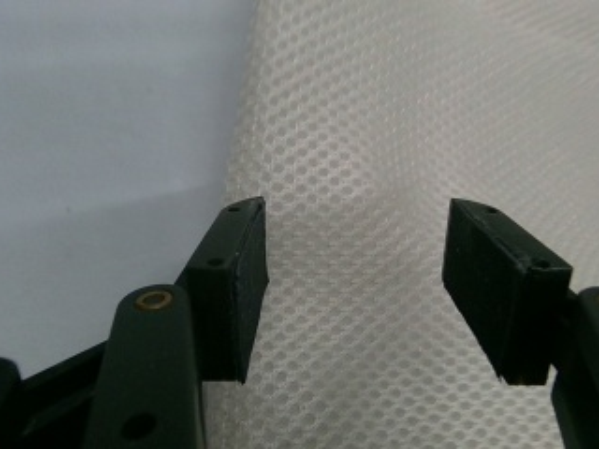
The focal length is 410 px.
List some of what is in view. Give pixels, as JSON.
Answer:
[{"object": "mesh", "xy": [360, 188]}]

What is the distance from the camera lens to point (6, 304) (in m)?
0.12

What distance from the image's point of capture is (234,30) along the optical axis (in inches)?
6.19

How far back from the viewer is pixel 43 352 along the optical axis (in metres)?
0.12

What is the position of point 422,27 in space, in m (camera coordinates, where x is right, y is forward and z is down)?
(0.056, 0.181, -0.090)

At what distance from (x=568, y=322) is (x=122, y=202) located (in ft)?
0.42

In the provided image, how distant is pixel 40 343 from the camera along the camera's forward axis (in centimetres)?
12.3

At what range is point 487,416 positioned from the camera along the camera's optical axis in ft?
0.43

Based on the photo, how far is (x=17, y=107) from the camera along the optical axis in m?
0.13

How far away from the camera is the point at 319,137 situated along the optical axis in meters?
0.15

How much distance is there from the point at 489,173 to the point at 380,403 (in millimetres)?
110

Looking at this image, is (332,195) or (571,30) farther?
(571,30)

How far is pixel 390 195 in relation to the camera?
15.1 cm

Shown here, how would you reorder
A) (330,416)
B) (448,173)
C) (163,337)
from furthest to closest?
1. (448,173)
2. (330,416)
3. (163,337)

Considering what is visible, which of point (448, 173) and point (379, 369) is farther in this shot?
point (448, 173)

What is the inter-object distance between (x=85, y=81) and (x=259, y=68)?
5.9 cm

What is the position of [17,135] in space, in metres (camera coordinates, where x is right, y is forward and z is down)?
(-0.089, 0.132, -0.028)

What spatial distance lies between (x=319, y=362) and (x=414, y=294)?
0.04 metres
